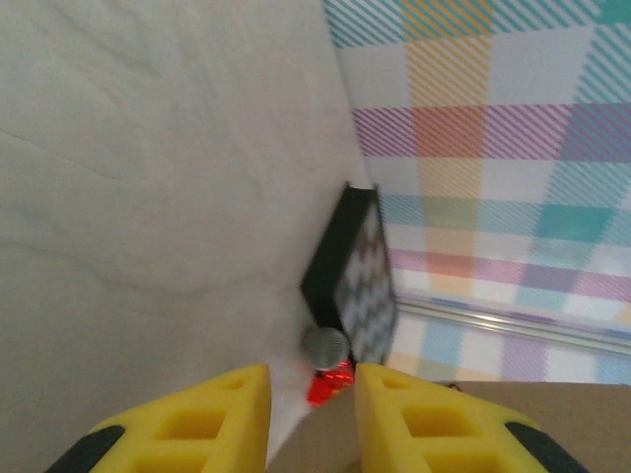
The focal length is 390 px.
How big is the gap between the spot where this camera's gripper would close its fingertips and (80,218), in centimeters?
15.9

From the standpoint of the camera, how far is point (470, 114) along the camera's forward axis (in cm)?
47.1

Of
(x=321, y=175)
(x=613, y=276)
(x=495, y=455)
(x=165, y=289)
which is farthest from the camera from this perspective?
(x=613, y=276)

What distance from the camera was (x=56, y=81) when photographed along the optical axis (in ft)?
0.570

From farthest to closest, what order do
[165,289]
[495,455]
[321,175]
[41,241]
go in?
[321,175], [165,289], [41,241], [495,455]

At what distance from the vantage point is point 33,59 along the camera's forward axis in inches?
6.47

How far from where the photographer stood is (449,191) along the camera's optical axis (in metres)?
0.600

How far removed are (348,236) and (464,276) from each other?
43.9 cm

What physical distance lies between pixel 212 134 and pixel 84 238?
0.383 ft

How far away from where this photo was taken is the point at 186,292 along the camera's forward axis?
0.885ft

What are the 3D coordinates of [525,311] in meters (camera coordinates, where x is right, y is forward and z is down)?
(0.480, 0.854, 0.165)

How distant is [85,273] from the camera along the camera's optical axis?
0.198 meters

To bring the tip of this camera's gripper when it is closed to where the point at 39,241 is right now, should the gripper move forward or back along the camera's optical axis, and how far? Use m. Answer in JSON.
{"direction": "forward", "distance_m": 0.083}

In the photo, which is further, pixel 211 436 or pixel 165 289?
pixel 165 289

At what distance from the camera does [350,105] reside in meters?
0.514

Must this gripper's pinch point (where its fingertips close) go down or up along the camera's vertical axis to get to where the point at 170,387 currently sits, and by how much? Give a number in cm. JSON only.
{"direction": "down", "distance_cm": 6.8}

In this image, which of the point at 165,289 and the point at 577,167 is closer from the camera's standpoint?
the point at 165,289

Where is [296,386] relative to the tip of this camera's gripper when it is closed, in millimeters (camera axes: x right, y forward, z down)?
(-17, 371, 144)

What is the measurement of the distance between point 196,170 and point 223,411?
21.9 centimetres

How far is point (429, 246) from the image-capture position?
2.451 ft

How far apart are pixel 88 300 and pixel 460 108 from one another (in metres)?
0.443

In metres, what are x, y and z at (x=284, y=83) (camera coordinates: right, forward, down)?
(-0.023, 0.352, -0.141)

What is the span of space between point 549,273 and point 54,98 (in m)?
0.776

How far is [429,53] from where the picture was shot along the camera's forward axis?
422mm

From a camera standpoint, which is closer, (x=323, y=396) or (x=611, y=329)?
(x=323, y=396)

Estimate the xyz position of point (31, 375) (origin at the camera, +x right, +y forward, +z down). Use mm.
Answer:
(-131, 180, 65)

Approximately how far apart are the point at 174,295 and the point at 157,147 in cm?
9.7
